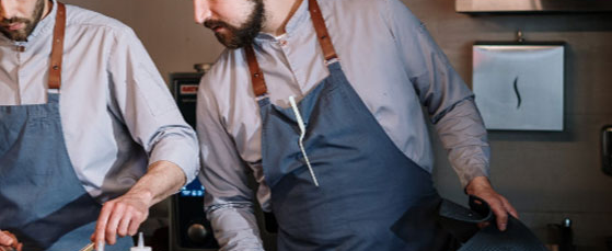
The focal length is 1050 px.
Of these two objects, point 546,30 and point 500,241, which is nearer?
point 500,241

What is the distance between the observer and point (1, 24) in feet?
7.72

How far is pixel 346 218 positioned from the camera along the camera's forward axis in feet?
7.67

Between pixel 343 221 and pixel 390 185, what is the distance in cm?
13

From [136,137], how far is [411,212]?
0.65 meters

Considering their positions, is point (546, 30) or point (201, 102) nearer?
point (201, 102)

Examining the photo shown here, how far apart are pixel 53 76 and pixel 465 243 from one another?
1005mm

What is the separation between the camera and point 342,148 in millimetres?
2365

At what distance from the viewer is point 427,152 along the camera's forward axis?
2452 mm

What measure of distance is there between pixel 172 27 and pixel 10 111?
1.63m

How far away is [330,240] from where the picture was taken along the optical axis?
235 centimetres

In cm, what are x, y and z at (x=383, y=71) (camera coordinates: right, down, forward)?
(18, -12, 240)

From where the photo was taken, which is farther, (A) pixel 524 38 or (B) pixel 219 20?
(A) pixel 524 38

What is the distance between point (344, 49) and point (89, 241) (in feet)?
2.39

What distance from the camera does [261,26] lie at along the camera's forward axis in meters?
2.38

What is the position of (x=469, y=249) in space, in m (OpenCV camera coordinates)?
(0.32, 0.24, 2.10)

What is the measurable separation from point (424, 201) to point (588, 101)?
5.25 ft

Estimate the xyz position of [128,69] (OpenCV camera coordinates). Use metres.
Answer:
(-0.41, -0.13, 2.40)

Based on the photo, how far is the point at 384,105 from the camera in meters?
2.38

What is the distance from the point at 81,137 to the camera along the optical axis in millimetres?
2380

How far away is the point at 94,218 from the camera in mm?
2396
